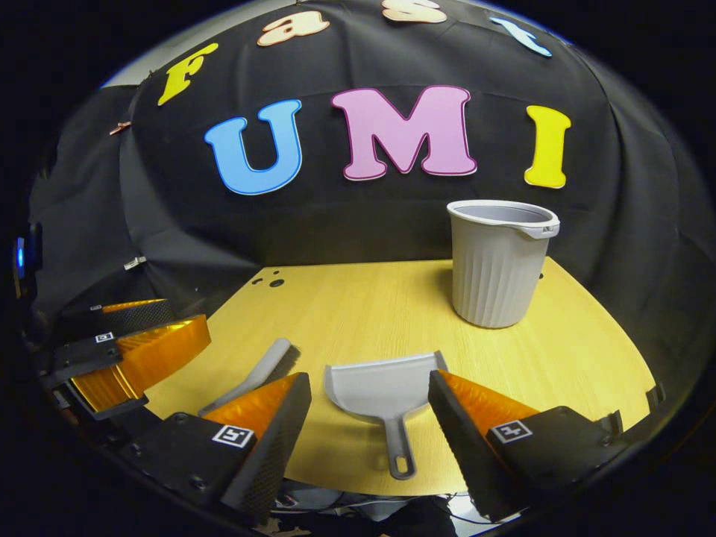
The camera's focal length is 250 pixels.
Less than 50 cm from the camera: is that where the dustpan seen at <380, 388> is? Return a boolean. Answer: true
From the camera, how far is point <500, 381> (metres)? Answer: about 0.201 m
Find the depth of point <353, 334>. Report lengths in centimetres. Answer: about 33.2 cm
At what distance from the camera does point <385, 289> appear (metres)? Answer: about 0.442 m
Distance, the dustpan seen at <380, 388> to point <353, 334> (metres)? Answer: about 0.114 m
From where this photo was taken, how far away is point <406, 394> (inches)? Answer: about 8.5 in
